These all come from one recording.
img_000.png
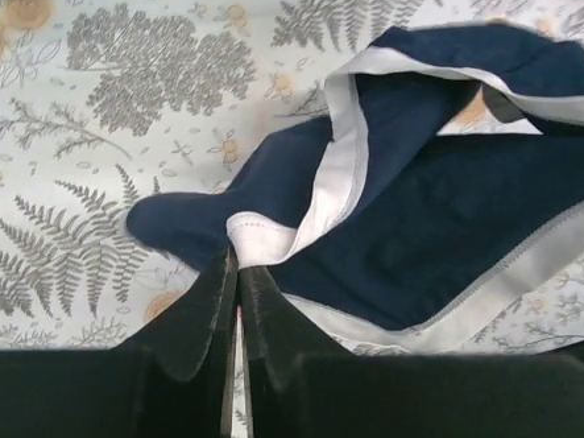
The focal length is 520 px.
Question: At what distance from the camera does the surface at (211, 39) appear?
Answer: about 14.2 in

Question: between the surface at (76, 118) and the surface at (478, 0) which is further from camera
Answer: the surface at (478, 0)

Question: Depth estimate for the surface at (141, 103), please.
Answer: about 13.9 in

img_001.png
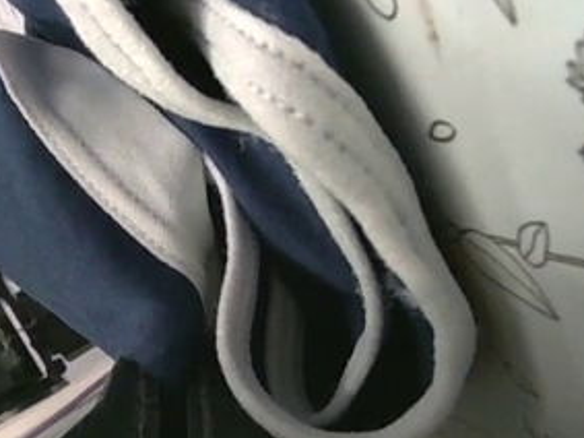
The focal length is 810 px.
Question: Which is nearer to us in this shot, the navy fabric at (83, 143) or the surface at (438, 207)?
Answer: the surface at (438, 207)

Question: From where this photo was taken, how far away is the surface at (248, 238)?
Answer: about 4.4 in

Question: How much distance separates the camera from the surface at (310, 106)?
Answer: about 3.0 in

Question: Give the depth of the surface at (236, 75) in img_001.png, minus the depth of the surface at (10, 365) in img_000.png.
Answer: 1.9 in

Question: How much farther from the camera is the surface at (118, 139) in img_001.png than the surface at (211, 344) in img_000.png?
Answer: 1.6 in

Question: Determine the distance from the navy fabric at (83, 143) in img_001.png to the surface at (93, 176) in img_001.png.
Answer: about 0.2 in

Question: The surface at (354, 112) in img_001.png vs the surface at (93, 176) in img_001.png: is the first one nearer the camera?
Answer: yes

